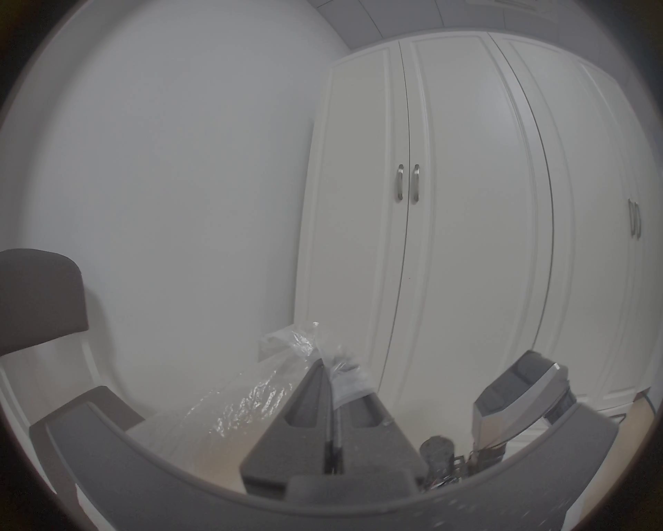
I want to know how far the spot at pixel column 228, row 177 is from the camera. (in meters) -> 0.593 meters
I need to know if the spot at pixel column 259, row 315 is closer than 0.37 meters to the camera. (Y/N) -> N
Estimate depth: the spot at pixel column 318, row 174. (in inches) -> 24.7 inches
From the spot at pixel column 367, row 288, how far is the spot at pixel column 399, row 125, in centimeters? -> 52.4 centimeters
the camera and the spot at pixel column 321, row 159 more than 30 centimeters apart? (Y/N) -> Y
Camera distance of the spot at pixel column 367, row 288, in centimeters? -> 52.5 centimeters
